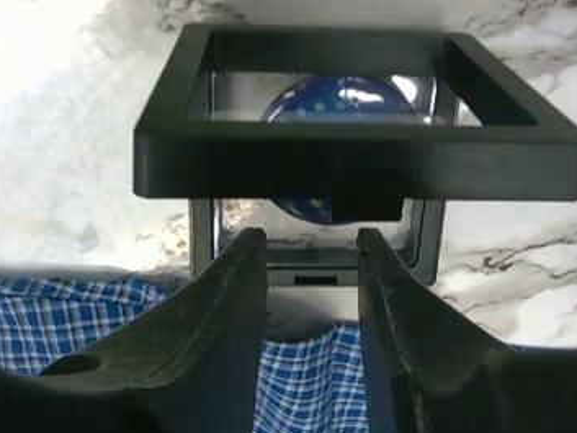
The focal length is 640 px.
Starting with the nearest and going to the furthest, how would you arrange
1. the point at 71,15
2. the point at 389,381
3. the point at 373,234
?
the point at 389,381 → the point at 373,234 → the point at 71,15

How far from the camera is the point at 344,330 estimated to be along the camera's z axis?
20.2 centimetres

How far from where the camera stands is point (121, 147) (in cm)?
17.5

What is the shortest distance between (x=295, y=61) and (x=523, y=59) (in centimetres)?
6.3

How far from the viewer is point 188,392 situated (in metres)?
0.07

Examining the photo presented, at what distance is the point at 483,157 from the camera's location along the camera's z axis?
10.1 cm

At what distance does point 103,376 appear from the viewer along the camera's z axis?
0.07m

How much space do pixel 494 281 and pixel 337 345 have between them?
0.173 feet

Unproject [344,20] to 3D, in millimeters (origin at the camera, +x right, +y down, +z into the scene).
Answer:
(14, -50, 160)

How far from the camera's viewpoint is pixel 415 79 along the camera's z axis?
0.16m

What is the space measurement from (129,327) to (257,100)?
9.1cm

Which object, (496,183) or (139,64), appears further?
(139,64)

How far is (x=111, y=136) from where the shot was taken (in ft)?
0.57

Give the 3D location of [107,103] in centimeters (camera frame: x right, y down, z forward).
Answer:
(-4.7, -3.0, 16.9)

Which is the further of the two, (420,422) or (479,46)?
(479,46)

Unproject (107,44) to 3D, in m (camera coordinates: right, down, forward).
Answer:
(-0.046, -0.043, 0.162)

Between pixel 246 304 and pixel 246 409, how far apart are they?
18 mm

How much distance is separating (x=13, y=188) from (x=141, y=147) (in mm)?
92

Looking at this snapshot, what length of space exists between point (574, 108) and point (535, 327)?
0.245ft

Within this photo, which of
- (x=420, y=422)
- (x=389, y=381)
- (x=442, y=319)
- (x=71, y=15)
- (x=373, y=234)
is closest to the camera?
(x=420, y=422)

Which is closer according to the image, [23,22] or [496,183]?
[496,183]

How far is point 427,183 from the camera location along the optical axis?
103 mm

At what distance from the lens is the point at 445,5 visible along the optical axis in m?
0.16
